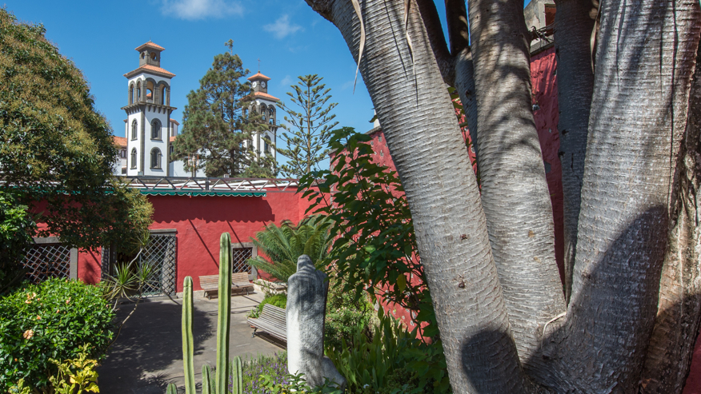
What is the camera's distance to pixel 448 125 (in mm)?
1690

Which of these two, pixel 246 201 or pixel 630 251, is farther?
pixel 246 201

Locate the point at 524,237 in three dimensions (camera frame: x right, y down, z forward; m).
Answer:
(0.65, 0.15, 1.78)

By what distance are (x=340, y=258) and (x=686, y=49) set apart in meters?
2.31

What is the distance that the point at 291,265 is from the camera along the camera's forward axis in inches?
387

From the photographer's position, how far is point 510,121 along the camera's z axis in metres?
1.91

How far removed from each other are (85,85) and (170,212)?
487cm

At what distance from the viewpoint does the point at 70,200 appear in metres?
5.75

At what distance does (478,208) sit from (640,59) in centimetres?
68

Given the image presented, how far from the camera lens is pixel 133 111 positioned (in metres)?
32.5

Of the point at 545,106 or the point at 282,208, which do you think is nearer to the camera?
the point at 545,106

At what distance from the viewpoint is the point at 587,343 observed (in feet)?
5.24

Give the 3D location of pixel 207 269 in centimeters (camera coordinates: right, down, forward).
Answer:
(-379, 191, 1154)

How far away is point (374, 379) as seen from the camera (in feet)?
13.0

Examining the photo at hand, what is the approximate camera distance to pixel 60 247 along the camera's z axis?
346 inches

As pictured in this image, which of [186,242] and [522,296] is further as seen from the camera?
[186,242]

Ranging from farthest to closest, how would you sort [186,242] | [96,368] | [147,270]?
[186,242], [147,270], [96,368]

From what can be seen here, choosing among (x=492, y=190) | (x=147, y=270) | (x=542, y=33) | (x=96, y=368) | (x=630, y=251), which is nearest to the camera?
(x=630, y=251)

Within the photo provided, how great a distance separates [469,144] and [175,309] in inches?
330

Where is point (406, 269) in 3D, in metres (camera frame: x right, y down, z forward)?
(0.37, 0.49, 3.08)

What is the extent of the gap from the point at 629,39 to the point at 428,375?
2.22m

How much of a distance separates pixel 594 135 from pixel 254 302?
10.1m

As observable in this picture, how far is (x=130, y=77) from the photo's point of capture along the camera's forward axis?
32.5 meters
